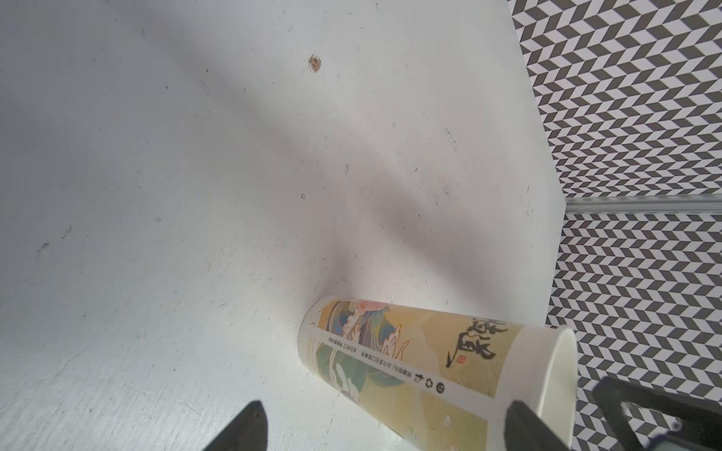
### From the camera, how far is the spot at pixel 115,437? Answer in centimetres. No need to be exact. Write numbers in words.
seventeen centimetres

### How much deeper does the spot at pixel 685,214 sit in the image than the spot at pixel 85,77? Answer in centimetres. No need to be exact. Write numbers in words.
fifty-nine centimetres

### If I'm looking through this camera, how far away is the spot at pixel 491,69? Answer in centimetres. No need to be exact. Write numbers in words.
fifty-one centimetres

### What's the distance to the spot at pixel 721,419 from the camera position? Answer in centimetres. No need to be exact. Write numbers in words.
seventeen centimetres

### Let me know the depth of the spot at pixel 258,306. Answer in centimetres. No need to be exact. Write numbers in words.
twenty-three centimetres

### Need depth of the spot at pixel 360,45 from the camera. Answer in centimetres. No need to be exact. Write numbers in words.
twenty-nine centimetres

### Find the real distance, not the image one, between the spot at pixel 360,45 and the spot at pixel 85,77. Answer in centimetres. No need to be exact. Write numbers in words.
twenty-one centimetres

